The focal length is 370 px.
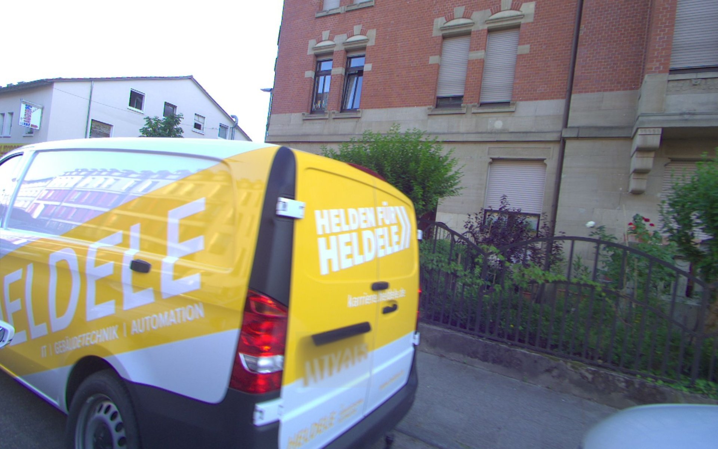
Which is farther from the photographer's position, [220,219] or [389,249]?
[389,249]

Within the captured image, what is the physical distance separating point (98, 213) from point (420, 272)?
81.2 inches

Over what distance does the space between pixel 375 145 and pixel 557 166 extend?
657 cm

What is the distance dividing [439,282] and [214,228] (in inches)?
143

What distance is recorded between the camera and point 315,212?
1.67m

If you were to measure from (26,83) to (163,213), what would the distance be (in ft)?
121

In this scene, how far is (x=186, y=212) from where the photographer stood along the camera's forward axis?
1.62m

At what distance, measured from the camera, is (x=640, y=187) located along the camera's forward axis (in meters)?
8.18

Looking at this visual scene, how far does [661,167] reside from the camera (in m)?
8.26

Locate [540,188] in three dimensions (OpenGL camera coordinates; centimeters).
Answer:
(483, 120, -993)

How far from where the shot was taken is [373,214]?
83.0 inches

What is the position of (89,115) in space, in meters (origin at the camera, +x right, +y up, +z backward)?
(-18.15, 7.69, -24.67)

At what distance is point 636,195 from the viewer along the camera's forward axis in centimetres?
846

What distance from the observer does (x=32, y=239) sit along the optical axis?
89.6 inches

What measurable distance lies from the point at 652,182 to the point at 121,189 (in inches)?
399

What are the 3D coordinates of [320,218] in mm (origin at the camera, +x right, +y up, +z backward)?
(-171, 66, -1572)

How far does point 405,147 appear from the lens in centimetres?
511

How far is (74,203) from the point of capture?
2.17m

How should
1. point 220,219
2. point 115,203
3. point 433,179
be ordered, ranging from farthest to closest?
point 433,179 → point 115,203 → point 220,219

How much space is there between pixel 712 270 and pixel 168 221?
4934mm

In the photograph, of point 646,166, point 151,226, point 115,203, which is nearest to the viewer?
point 151,226

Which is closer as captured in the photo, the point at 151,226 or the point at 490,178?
the point at 151,226

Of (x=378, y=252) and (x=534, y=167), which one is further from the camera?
(x=534, y=167)
